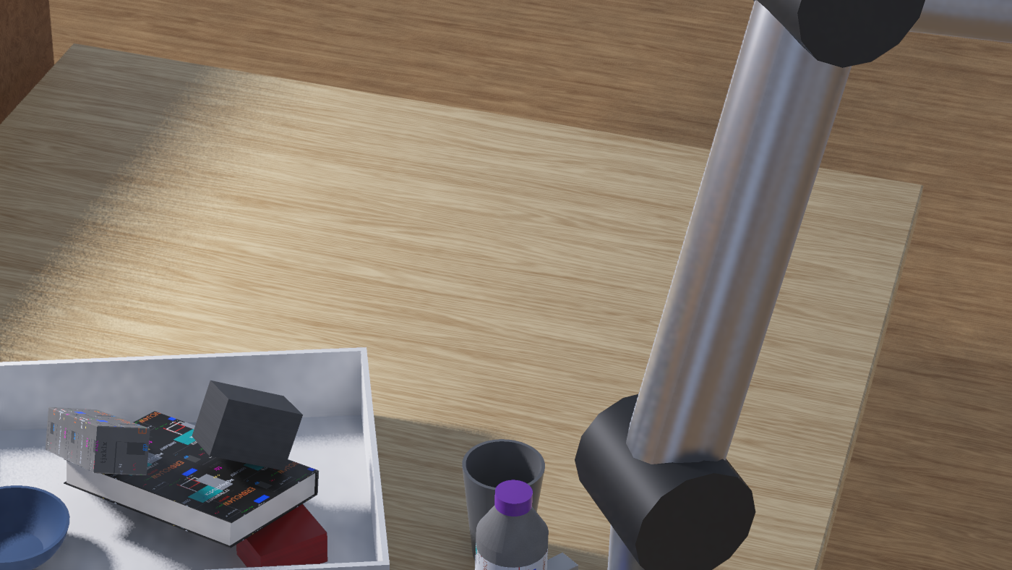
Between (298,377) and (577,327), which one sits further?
(577,327)

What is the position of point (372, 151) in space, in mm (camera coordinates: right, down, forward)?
(-143, -143, 2663)

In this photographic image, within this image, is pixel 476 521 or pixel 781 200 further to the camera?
pixel 476 521

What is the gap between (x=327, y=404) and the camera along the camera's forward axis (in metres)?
2.260

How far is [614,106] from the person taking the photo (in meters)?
3.997

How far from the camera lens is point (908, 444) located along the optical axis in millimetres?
3278

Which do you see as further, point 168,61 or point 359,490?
point 168,61

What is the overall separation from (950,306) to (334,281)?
1.358m

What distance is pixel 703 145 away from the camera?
3.904 m

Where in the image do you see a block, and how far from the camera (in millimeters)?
(246, 425), 2086 millimeters

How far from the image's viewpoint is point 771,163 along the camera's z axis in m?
1.730

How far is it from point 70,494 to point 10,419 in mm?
112

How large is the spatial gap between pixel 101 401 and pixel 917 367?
1.512m

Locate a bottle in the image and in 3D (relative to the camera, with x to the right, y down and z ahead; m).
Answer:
(512, 532), at (0.005, 0.196, 1.975)

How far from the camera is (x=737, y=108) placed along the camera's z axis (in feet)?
5.674

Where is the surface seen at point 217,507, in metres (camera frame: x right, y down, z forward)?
(-0.238, 0.183, 2.044)

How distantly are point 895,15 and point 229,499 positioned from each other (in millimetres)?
719

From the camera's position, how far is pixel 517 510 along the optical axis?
6.459 feet

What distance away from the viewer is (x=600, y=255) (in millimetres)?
2506
